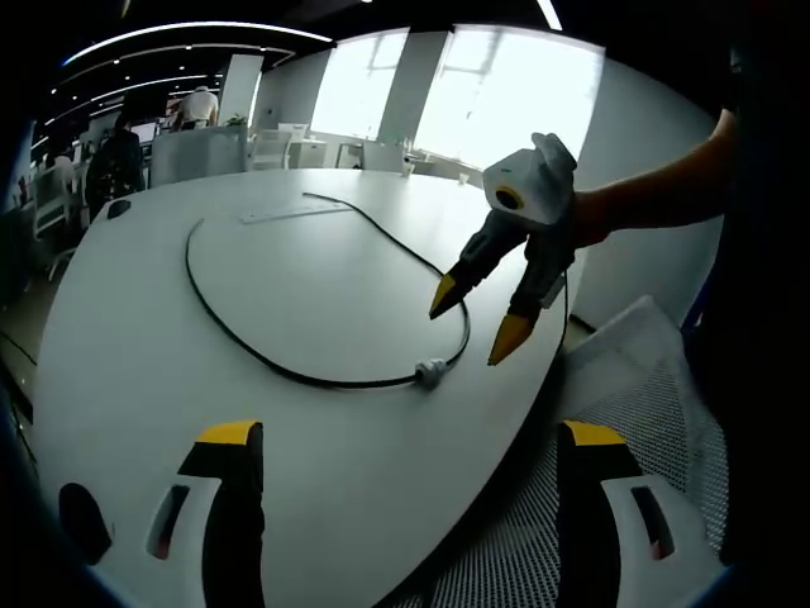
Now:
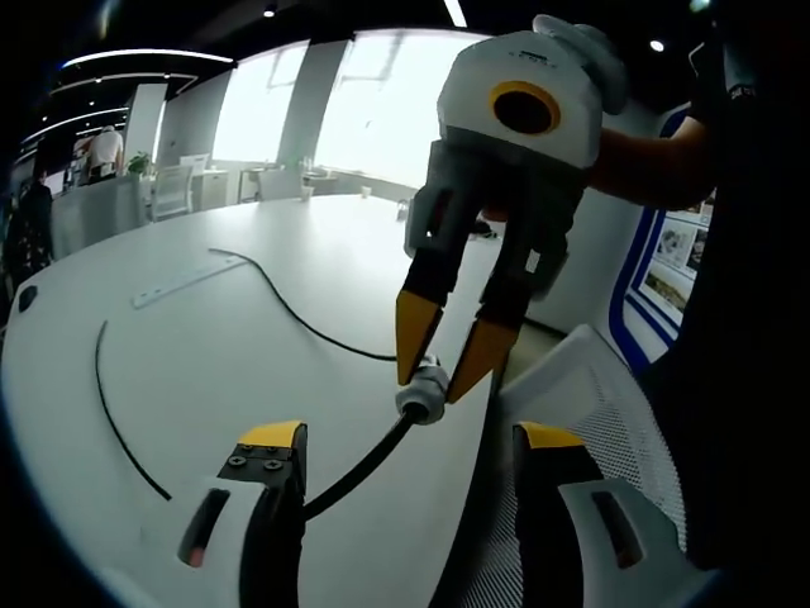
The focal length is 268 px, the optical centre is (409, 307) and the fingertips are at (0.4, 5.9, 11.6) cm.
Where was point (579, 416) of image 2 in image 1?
[635, 382]
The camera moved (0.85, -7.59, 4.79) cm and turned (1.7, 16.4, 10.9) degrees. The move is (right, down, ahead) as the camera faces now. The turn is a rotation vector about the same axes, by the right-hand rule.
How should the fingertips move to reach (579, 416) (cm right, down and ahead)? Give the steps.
Same point in image 1: (635, 382)
Lens distortion: too large to triangulate
Depth ≈ 23.0 cm
Right of the camera ≈ 18.3 cm
Down from the camera ≈ 11.8 cm
Offset = (right, down, depth) - fingertips = (18.3, 11.8, 23.0) - (0.4, 5.9, 11.6) = (17.9, 5.9, 11.4) cm
Between the fingers? no
